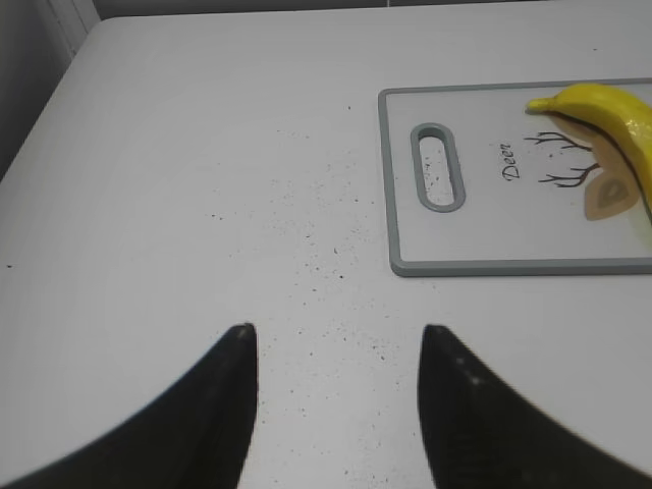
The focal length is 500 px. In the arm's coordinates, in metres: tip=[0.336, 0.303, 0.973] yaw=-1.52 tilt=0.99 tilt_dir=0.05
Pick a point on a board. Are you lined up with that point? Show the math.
Board: at (397, 183)
Spot straight below the gripper: below the image
Offset right in the image ≈ 0.058 m
Offset up in the image ≈ 0.254 m
Image right, in the arm's axes = (cos(yaw), sin(yaw)) = (cos(-1.52), sin(-1.52)) = (0.051, -0.999)
Image up, in the arm's axes = (-sin(yaw), cos(yaw)) = (0.999, 0.051)
Move = offset right * image right + offset up * image up = 0.058 * (0.051, -0.999) + 0.254 * (0.999, 0.051) = (0.257, -0.045) m
Goal = tip + move = (0.336, 0.303) + (0.257, -0.045) = (0.593, 0.258) m
Distance to move = sqrt(0.257^2 + (-0.045)^2) = 0.261 m
Lined up (within 0.02 m)? 0.261 >= 0.02, so no
